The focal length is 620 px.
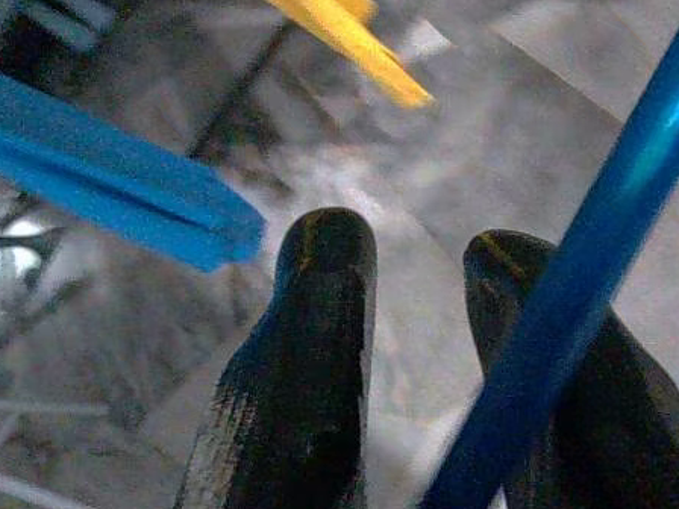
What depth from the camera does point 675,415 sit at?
0.059 metres

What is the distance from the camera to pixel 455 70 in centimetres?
96.9

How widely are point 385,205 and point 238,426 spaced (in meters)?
0.905

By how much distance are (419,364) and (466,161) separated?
0.304m

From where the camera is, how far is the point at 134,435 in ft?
3.603

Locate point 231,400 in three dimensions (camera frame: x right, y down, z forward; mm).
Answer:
(-11, 15, 64)

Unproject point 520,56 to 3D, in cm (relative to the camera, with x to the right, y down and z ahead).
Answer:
(27.7, -30.2, 90.5)

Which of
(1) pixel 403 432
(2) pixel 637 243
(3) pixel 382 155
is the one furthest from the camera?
(3) pixel 382 155

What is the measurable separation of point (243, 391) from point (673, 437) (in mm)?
42

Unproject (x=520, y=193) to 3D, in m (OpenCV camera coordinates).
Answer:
(0.251, -0.085, 0.832)

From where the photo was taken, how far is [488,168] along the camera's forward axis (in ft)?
2.862

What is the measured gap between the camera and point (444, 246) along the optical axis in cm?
87.3

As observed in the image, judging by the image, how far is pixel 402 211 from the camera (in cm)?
93.5

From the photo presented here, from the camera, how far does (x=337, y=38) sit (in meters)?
0.706

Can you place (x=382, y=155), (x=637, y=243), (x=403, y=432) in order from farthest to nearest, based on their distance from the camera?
(x=382, y=155) > (x=403, y=432) > (x=637, y=243)

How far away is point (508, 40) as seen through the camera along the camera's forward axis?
930 millimetres

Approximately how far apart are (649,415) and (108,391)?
4.078 feet

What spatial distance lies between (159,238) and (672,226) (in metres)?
0.601

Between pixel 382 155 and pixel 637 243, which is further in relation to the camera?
pixel 382 155

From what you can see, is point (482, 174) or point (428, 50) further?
point (428, 50)

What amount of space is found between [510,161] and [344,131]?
326 mm

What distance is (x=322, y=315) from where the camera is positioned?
69 mm

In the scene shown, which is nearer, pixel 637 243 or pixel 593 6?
pixel 637 243
